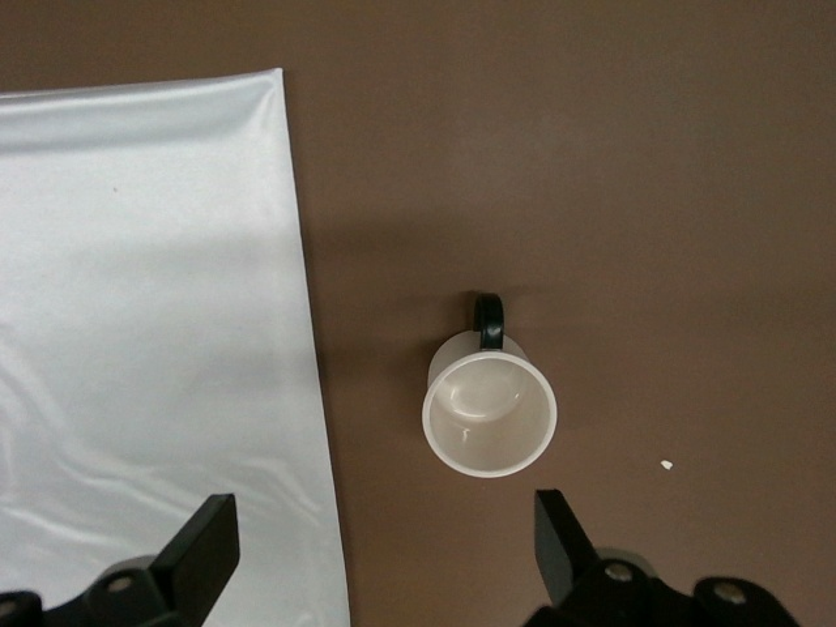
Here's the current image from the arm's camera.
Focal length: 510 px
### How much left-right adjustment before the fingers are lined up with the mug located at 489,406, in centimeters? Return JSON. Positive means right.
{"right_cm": 7.3}

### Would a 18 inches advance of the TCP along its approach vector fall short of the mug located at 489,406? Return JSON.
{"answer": false}

